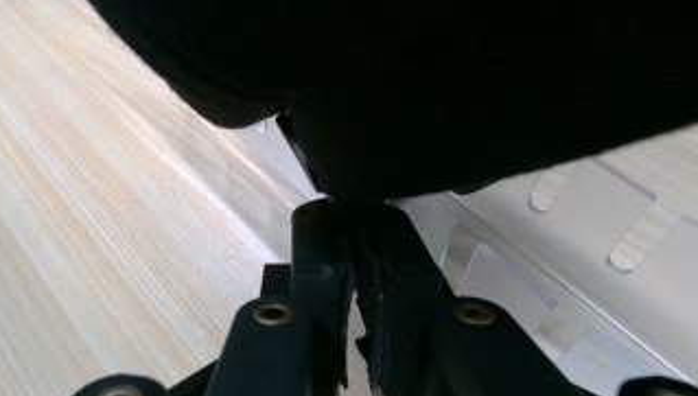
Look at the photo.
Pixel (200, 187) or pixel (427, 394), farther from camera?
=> pixel (200, 187)
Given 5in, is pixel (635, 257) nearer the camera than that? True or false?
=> false
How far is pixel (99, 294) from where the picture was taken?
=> about 8.0in
